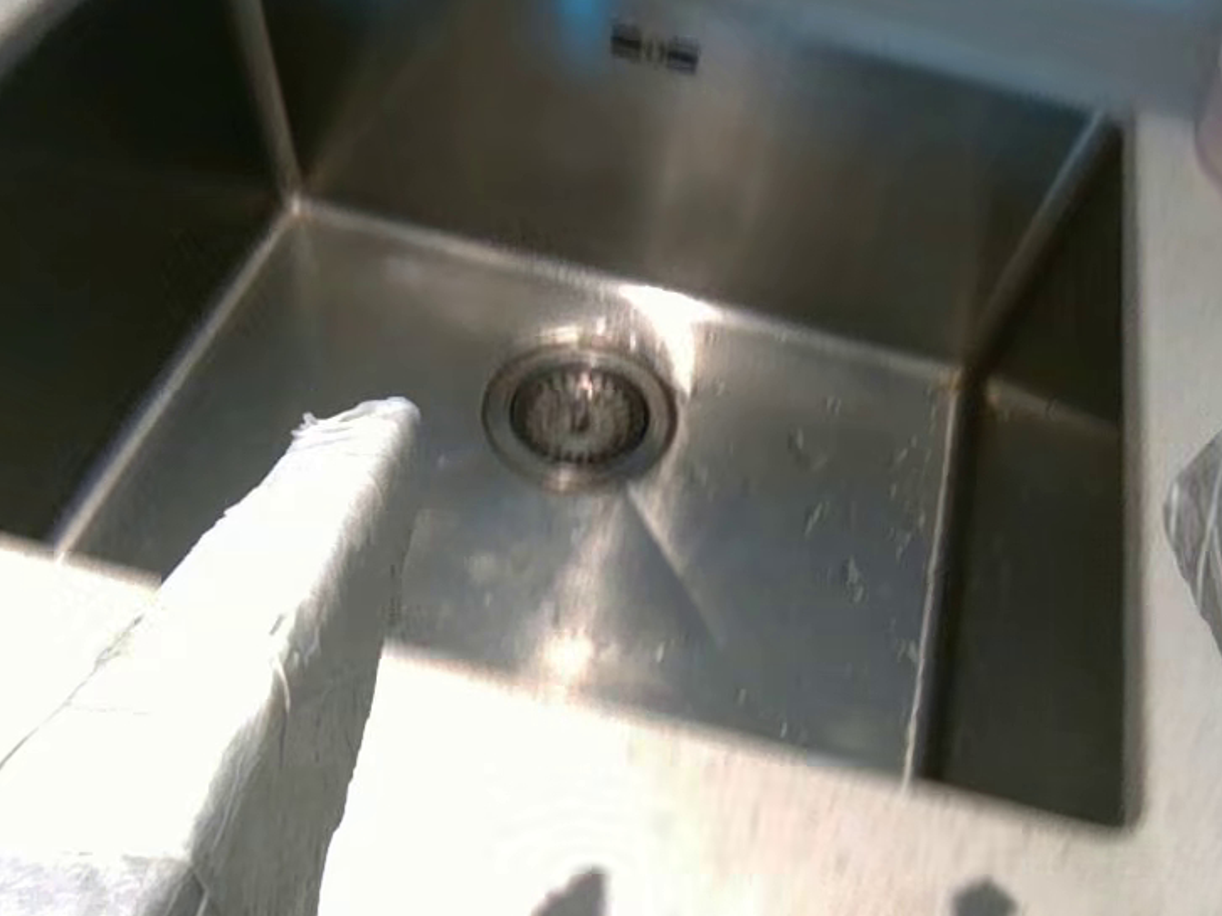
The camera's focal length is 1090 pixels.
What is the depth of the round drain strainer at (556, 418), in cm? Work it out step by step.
Actual size ≈ 11.4 cm
Edge pixels: (484, 418), (673, 418)
Size in pixels = 673 − 484 = 189 px
Depth = focal length × actual size / size in pixels = 1090 × 11.4 / 189 = 65.7 cm
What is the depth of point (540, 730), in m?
0.316
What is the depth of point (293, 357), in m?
0.663
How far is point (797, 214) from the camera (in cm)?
66.6
